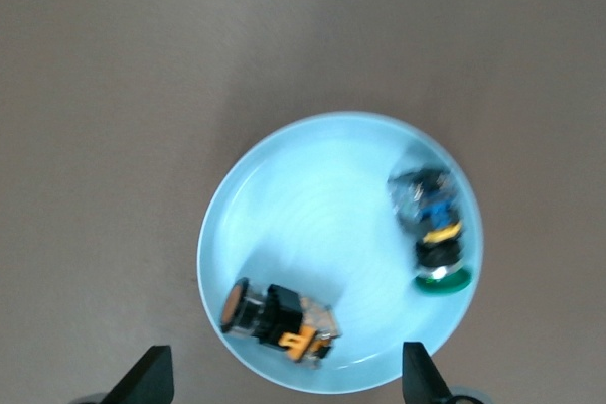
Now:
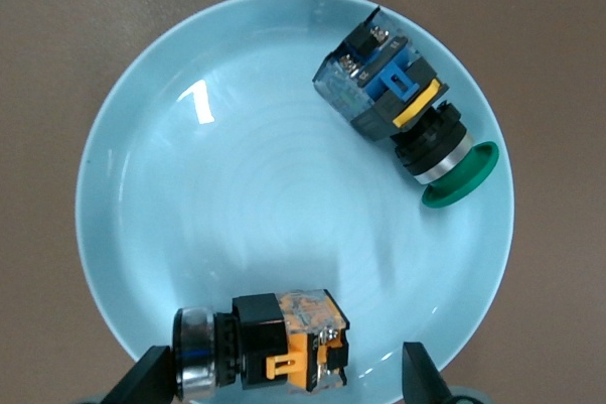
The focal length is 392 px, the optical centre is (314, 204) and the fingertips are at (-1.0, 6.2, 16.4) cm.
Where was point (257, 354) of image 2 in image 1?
[280, 327]
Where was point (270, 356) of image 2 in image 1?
[288, 332]
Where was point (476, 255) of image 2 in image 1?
[426, 329]
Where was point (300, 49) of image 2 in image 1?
[390, 156]
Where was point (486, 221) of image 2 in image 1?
[442, 313]
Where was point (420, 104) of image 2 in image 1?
[443, 235]
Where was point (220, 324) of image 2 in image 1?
[268, 300]
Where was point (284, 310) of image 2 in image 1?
[302, 308]
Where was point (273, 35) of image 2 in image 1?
[380, 141]
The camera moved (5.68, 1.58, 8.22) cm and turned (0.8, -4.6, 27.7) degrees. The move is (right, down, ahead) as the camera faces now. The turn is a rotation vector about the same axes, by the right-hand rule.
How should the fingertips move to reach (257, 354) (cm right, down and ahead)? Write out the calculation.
Same point in image 1: (280, 327)
Lens distortion: small
Without the rotation = (280, 327) rotated by (-0.8, 4.6, -27.7) degrees = (373, 327)
Shift in x = 373 - 257 = 116 px
Pixels from centre = 373 - 314 = 59 px
Depth = (focal length * move right - pixels from centre * move ahead) / shift = (392 * 5.68 - 59 * 8.22) / 116 = (2226.56 - 484.98) / 116 = 1741.58 / 116 = 15.0 cm
Right of the camera = (x - centre x) * depth / focal length = (257 - 314) * 15.0 / 392 = -2.2 cm
Down from the camera = (y - centre y) * depth / focal length = (354 - 204) * 15.0 / 392 = 5.7 cm
Offset = (right, down, depth) - fingertips = (-2.2, 5.7, 15.0) - (-1.0, 6.2, 16.4) = (-1.2, -0.5, -1.4) cm
Between the fingers? yes
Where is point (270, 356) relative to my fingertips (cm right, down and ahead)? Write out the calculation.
Same point in image 1: (288, 332)
Lens distortion: small
Without the rotation = (288, 332) rotated by (-0.8, 4.6, -27.7) degrees = (383, 328)
Shift in x = 383 - 270 = 113 px
Pixels from centre = 383 - 314 = 69 px
Depth = (focal length * move right - pixels from centre * move ahead) / shift = (392 * 5.68 - 69 * 8.22) / 113 = (2226.56 - 567.18) / 113 = 1659.38 / 113 = 14.7 cm
Right of the camera = (x - centre x) * depth / focal length = (270 - 314) * 14.7 / 392 = -1.6 cm
Down from the camera = (y - centre y) * depth / focal length = (356 - 204) * 14.7 / 392 = 5.7 cm
Offset = (right, down, depth) - fingertips = (-1.6, 5.7, 14.7) - (-1.0, 6.2, 16.4) = (-0.6, -0.5, -1.7) cm
Between the fingers? yes
